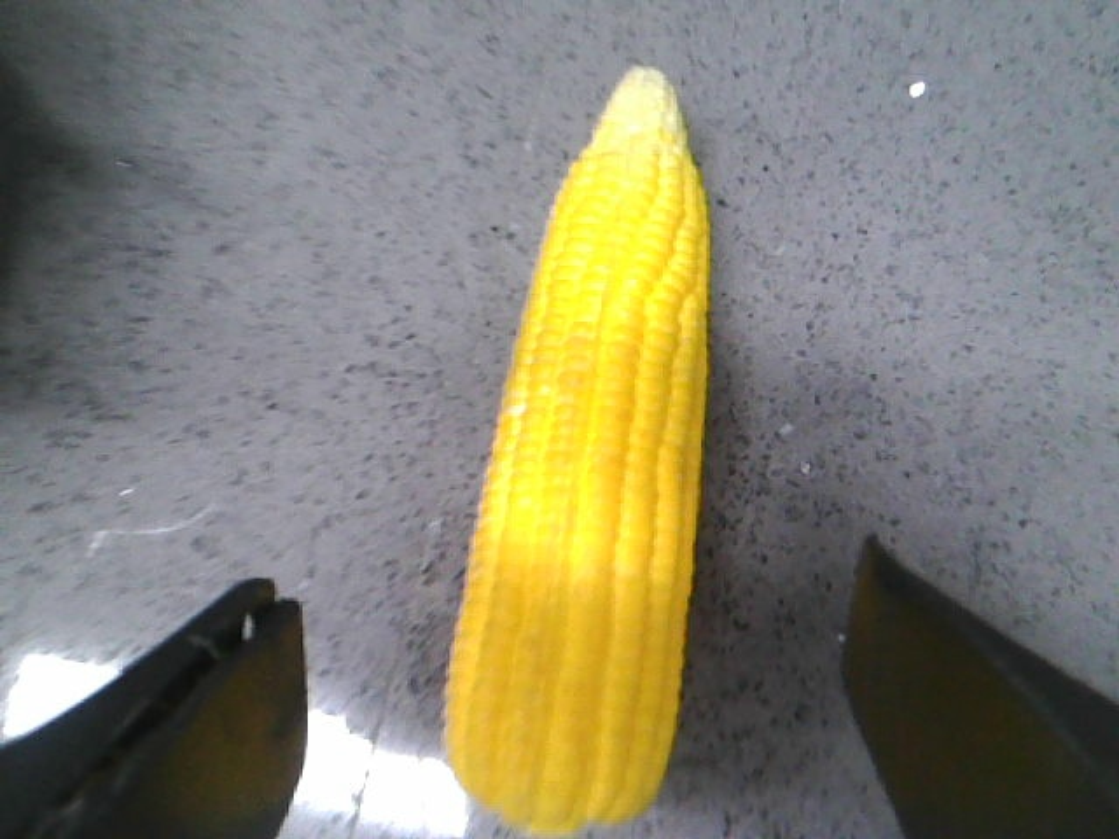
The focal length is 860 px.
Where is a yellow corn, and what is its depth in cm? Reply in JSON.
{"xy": [569, 642], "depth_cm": 17.3}
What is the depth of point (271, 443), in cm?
22.5
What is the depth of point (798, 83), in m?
0.26
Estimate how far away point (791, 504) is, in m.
0.23
